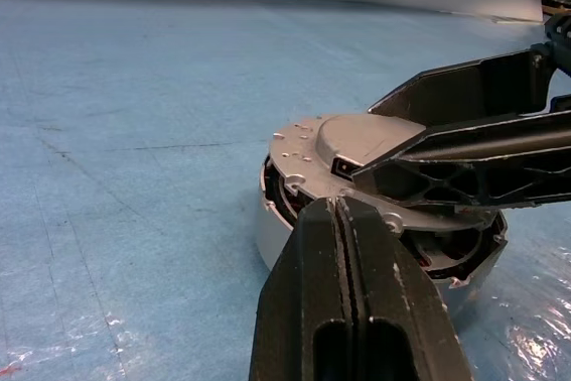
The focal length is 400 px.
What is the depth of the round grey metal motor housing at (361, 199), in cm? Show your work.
Actual size ~ 8.6 cm
Edge pixels: (261, 174), (504, 235)
Size in the image = sqrt((504 - 261)**2 + (235 - 174)**2) = 251 px
Distance from the camera = focal length * actual size / size in the image = 400 * 8.6 / 251 = 13.7 cm
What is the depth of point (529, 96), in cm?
15.2
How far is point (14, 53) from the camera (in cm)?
26.8
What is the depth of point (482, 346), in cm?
14.0
